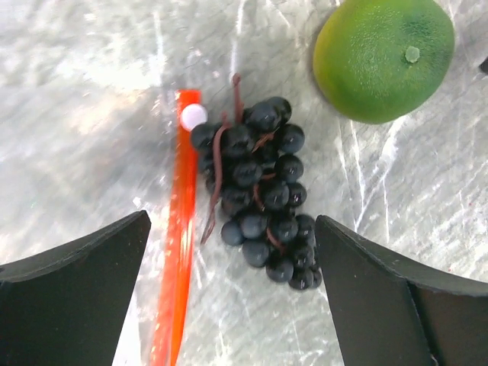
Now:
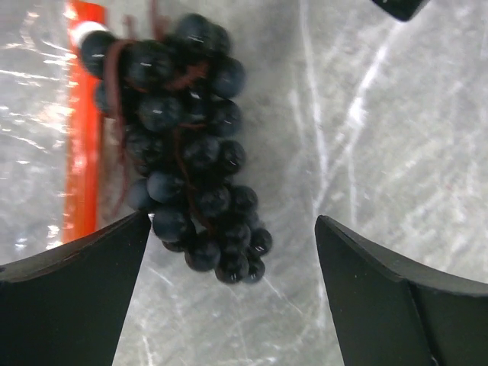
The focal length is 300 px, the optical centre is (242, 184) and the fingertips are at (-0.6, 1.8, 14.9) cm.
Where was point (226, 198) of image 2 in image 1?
[295, 226]
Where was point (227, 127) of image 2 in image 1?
[292, 175]
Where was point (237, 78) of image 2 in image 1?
[298, 139]
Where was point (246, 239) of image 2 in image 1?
[312, 256]
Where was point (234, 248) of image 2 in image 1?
[301, 263]
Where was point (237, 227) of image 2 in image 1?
[303, 247]
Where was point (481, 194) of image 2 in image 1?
out of view
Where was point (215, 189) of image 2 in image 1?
[285, 220]
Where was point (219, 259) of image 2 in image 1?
[292, 273]
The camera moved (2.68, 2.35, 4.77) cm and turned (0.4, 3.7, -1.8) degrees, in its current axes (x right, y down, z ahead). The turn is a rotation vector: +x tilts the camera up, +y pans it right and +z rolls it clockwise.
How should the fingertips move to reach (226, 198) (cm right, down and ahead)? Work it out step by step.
Same point in image 1: (295, 226)
Lens distortion: small
With the camera's turn undone = (295, 226) rotated by (-0.4, -3.7, 1.8) degrees = (274, 229)
Shift in x = 274 − 226 = 48 px
Pixels from centre = 274 − 242 = 32 px
Depth = (focal length × move right − pixels from centre × move ahead) / shift = (300 × 2.68 − 32 × 4.77) / 48 = (804 − 152.64) / 48 = 651.36 / 48 = 13.6 cm
Right of the camera = (x − centre x) × depth / focal length = (226 − 242) × 13.6 / 300 = -0.7 cm
Down from the camera = (y − centre y) × depth / focal length = (198 − 184) × 13.6 / 300 = 0.6 cm
From the fingertips = (right, down, depth) − fingertips = (-0.7, 0.6, 13.6) − (-0.6, 1.8, 14.9) = (-0.1, -1.2, -1.3) cm
Between the fingers? maybe
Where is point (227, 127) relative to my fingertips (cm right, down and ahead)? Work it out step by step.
Same point in image 1: (292, 175)
Lens distortion: small
With the camera's turn undone = (292, 175) rotated by (-0.4, -3.7, 1.8) degrees = (272, 178)
Shift in y = 178 − 127 = 51 px
Pixels from centre = 178 − 184 = -6 px
Depth = (focal length × move down − pixels from centre × move ahead) / shift = (300 × 2.35 − (-6) × 4.77) / 51 = (705 − (-28.62)) / 51 = 733.62 / 51 = 14.4 cm
Right of the camera = (x − centre x) × depth / focal length = (227 − 242) × 14.4 / 300 = -0.7 cm
Down from the camera = (y − centre y) × depth / focal length = (127 − 184) × 14.4 / 300 = -2.7 cm
From the fingertips = (right, down, depth) − fingertips = (-0.7, -2.7, 14.4) − (-0.6, 1.8, 14.9) = (-0.1, -4.5, -0.5) cm
Between the fingers? no
